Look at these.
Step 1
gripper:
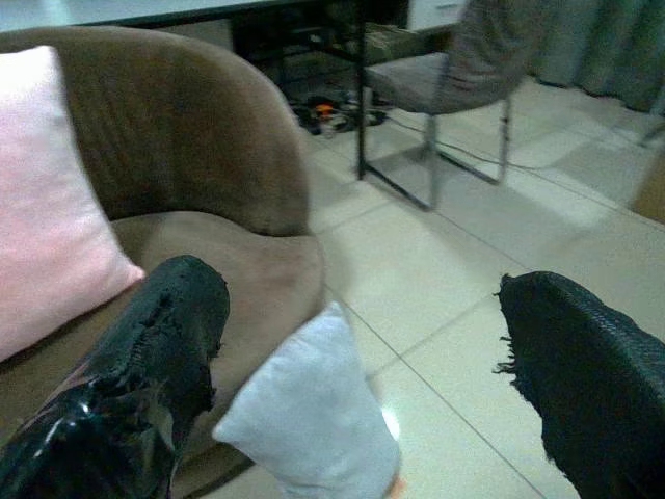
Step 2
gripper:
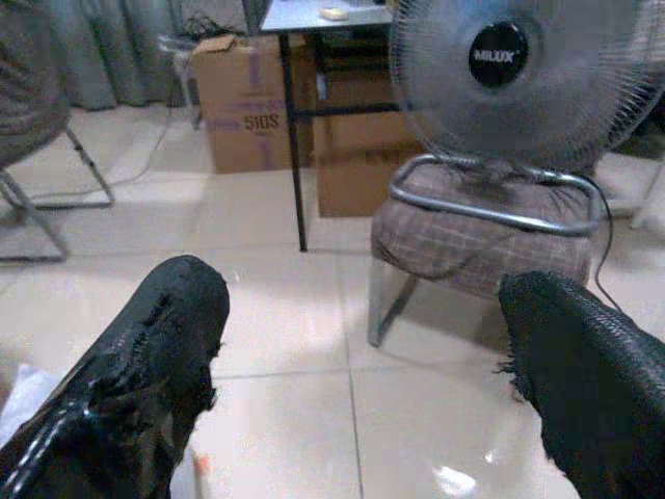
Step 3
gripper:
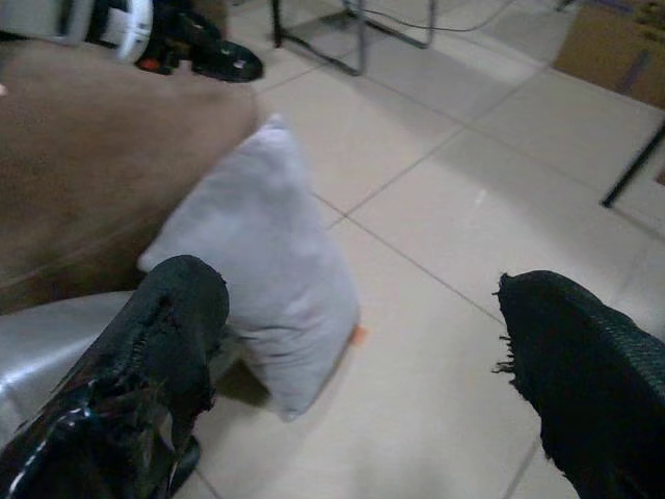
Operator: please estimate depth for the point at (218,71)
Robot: 37.2 cm
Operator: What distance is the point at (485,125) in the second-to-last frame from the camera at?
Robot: 74.5 cm
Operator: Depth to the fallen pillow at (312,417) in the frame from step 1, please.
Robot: 59.6 cm
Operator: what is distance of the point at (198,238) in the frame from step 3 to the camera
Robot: 44.6 cm
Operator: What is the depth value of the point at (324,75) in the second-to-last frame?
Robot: 113.4 cm
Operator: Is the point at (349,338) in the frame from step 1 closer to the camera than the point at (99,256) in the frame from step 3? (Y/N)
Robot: N
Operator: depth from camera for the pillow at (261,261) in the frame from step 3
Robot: 49.5 cm
